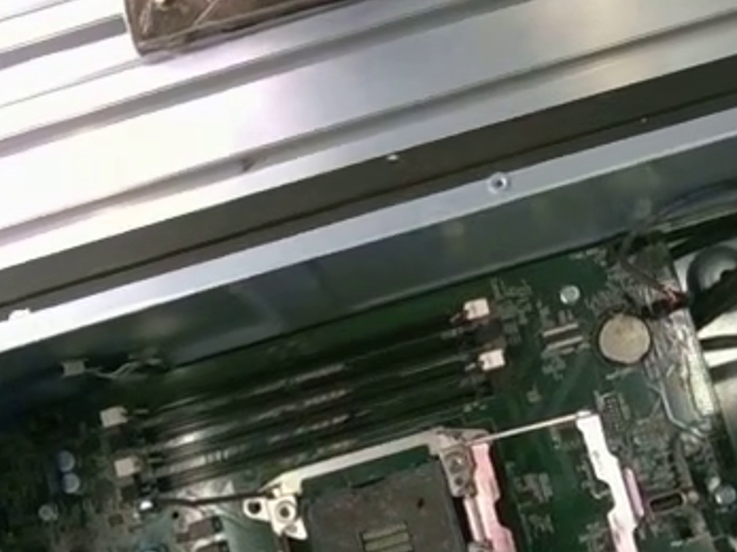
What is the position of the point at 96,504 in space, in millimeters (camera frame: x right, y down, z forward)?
(-110, 92, 335)

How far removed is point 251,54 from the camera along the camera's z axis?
15.42 inches

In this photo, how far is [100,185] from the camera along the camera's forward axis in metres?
0.384

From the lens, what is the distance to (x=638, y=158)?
0.198m

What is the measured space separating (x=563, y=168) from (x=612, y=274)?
0.509 ft

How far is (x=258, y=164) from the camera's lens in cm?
38.1

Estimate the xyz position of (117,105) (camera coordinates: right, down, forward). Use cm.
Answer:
(-11.2, -7.6, 39.2)

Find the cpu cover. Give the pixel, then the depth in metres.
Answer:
[570,491], 0.326 metres

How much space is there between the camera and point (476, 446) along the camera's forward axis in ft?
1.052

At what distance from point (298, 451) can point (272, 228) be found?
0.156 metres

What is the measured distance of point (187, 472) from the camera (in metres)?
0.333

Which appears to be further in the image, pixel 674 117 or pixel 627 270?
pixel 627 270

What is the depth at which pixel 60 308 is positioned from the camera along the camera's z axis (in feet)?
0.652

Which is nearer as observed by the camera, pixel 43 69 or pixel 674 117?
pixel 674 117

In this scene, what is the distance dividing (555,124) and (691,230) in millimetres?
183

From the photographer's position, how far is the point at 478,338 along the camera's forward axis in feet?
1.062

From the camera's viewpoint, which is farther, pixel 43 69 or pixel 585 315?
pixel 43 69

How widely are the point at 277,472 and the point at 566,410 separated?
11.8 centimetres
